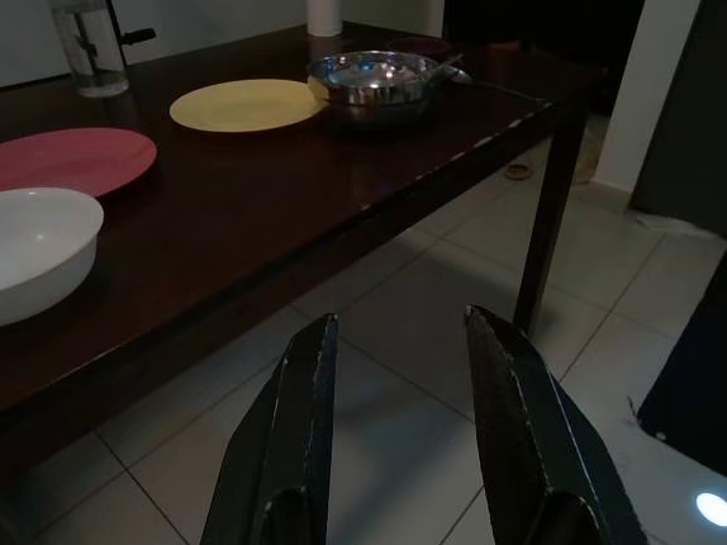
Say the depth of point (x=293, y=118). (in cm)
65.5 cm
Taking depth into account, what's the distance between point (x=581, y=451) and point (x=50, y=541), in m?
1.080 m
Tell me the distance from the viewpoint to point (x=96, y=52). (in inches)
27.9 in
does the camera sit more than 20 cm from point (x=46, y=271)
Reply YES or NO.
YES
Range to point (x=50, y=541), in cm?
87.9 cm
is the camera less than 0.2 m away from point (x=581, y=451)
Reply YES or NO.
YES
